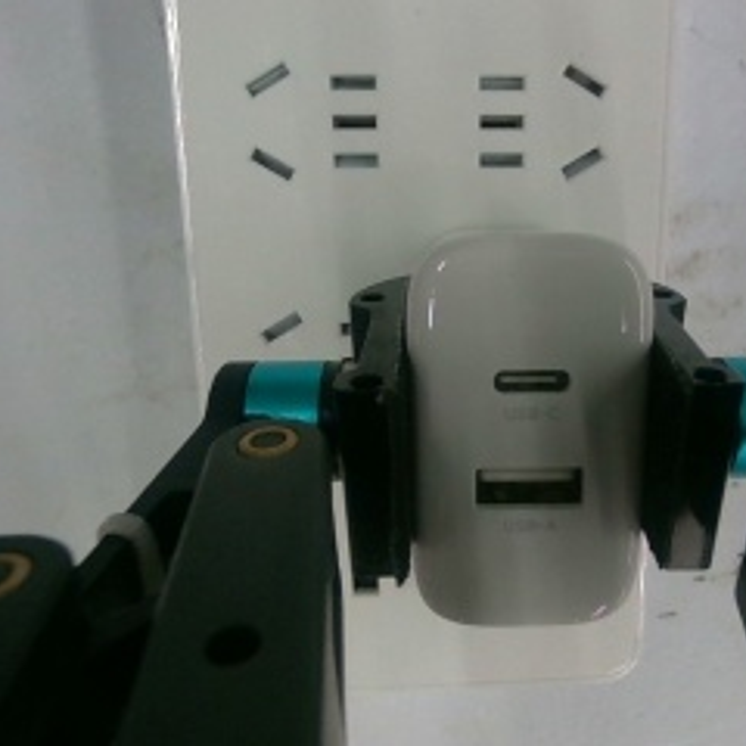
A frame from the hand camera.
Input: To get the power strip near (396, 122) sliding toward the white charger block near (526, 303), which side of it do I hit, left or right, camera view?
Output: Left
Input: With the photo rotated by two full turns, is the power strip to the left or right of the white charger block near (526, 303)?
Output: Left
